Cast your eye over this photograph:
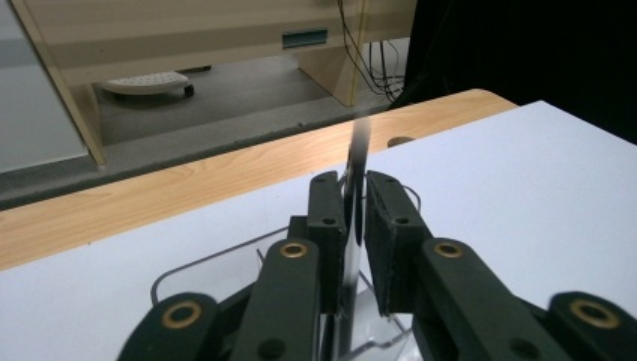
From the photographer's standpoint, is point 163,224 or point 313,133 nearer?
point 163,224

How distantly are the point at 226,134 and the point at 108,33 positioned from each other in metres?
0.573

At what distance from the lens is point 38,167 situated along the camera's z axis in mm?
1195

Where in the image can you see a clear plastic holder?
(226, 260)

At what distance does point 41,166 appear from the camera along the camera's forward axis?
46.81 inches

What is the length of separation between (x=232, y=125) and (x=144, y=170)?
44.2 centimetres

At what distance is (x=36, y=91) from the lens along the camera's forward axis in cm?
100.9

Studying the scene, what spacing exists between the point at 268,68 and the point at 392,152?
6.098 feet

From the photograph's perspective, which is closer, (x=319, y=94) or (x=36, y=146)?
(x=36, y=146)

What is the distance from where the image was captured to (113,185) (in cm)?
33.5

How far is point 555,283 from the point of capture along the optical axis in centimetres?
25.1

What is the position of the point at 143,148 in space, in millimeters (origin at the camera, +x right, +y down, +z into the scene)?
(-745, -138, 1378)

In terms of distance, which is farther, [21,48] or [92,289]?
[21,48]

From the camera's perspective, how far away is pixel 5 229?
28.7 centimetres

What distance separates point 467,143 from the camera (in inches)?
15.51

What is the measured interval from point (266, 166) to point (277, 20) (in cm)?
110.3

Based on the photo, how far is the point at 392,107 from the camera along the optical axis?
1.434 metres

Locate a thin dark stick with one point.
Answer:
(359, 161)

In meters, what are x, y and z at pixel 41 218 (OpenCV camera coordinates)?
(-0.256, 0.035, 0.298)
